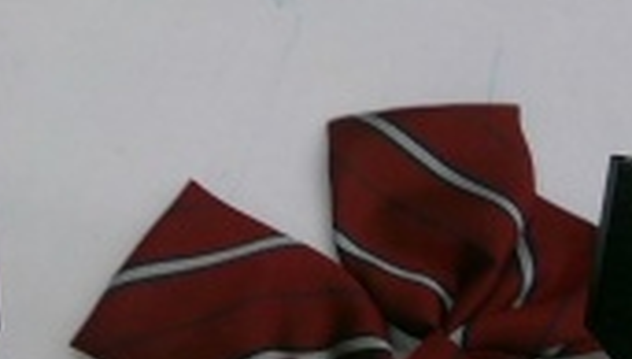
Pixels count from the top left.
Do you think the striped red bow seen at 386,327 or the surface at 526,12 is closer to the camera? The striped red bow seen at 386,327
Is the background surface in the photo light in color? Yes, it's whitish.
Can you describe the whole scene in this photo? A dark red fabric bow with pale grey stripes edged in a dark color lies against a plain whitish surface. The bow is cut off by the bottom of the photo. A black object, probably part of the gripper, pokes in at the right edge.
Guess how far the surface at 534,94 is from the lens. [mm] 272 millimetres
What is the true 3D distance from the surface at 264,24 to the striped red bow seen at 386,327 in mm? 129 millimetres
